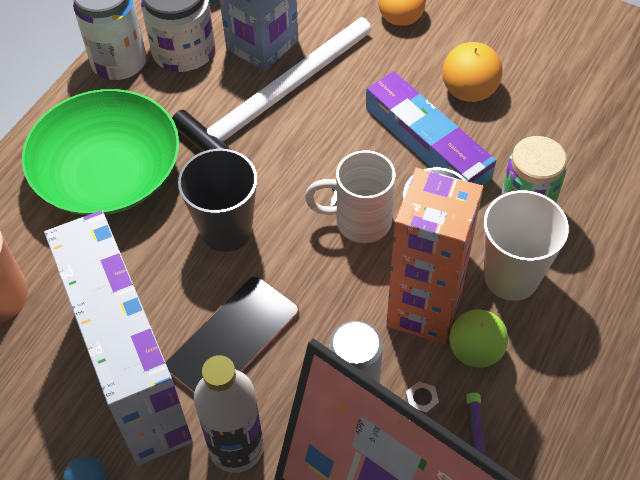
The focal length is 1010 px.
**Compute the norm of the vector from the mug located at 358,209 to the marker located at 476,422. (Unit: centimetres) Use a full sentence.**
The 3D distance between the mug located at 358,209 and the marker located at 476,422 comes to 27.3 cm.

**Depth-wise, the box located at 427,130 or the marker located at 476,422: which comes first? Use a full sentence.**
The box located at 427,130 and the marker located at 476,422 differ in depth, and the closer of them is the marker.

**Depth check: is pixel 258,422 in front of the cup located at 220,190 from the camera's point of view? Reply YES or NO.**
YES

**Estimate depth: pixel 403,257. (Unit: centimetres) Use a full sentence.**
Looking through the camera, pixel 403,257 is about 101.8 cm away.

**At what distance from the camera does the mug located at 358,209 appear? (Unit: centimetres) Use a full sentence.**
The depth of the mug located at 358,209 is 115.6 cm.

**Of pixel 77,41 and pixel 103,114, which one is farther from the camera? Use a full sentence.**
Of pixel 103,114 and pixel 77,41, the more distant from the viewpoint is pixel 77,41.

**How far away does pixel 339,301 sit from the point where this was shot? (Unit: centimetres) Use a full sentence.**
The photo places pixel 339,301 at a depth of 117.1 cm.

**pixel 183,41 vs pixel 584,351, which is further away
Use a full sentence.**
Comparing how far pixel 183,41 and pixel 584,351 are from the camera, the farther is pixel 183,41.

